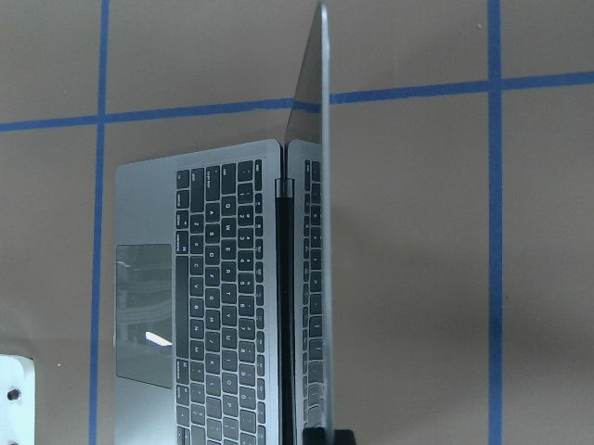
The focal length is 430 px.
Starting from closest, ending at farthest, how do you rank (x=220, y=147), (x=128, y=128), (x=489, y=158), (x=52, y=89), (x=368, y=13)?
(x=489, y=158), (x=368, y=13), (x=220, y=147), (x=128, y=128), (x=52, y=89)

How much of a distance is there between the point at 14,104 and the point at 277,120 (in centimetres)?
33.8

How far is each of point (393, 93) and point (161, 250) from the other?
274mm

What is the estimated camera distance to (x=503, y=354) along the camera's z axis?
1.147 feet

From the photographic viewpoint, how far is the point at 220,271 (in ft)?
1.364

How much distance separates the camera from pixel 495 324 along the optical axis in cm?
35.2

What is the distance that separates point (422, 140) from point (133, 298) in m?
0.329

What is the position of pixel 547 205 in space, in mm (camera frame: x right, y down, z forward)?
(200, -15, 344)

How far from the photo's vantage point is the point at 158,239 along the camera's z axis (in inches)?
17.50

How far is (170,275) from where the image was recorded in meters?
0.438

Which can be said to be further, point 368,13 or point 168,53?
point 168,53

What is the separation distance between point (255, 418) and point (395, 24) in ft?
1.240

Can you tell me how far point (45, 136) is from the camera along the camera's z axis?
1.635ft

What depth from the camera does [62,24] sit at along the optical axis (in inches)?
19.56

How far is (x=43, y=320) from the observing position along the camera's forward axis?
1.607 ft

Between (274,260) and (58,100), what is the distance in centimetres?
32.5

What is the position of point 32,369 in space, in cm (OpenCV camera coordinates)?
(-30.1, 16.6, 48.9)

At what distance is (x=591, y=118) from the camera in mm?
337

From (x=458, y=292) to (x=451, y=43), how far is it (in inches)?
8.42

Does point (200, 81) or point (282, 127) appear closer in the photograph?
point (282, 127)

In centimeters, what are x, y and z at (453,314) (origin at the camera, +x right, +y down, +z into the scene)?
(13.1, 7.6, 36.2)

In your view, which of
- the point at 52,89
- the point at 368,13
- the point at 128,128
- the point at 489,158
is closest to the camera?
the point at 489,158

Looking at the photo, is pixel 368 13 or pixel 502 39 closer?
pixel 502 39
